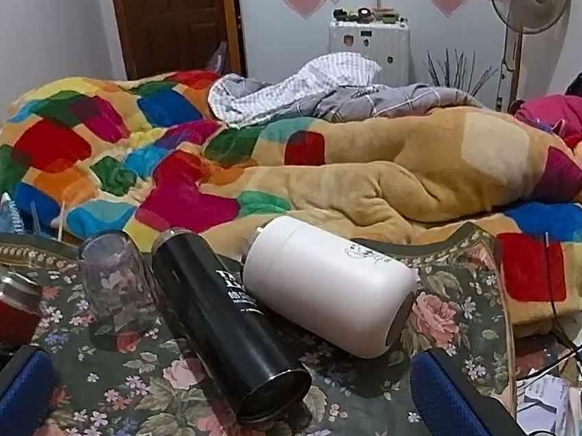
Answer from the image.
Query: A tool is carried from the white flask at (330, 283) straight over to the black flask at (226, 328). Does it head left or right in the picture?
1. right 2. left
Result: 2.
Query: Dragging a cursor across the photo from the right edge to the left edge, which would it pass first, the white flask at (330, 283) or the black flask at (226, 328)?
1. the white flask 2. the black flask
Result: 1.
